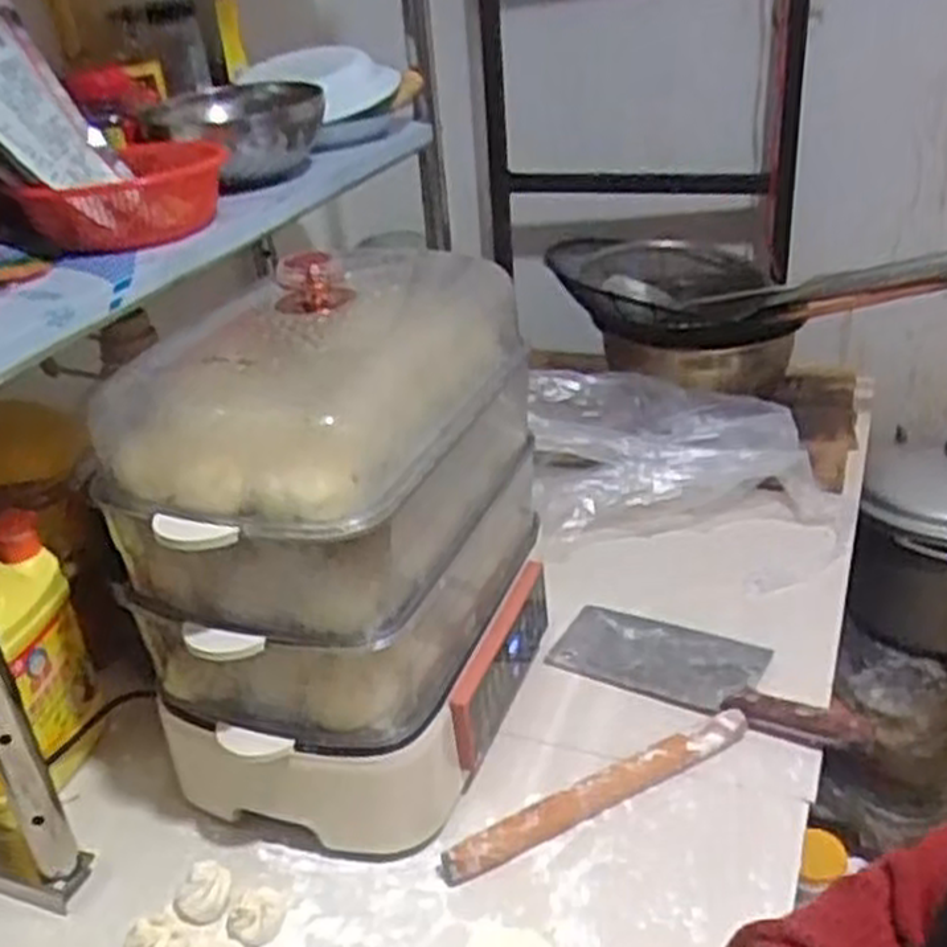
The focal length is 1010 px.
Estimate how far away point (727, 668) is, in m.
0.90
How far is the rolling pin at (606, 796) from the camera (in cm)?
79.3
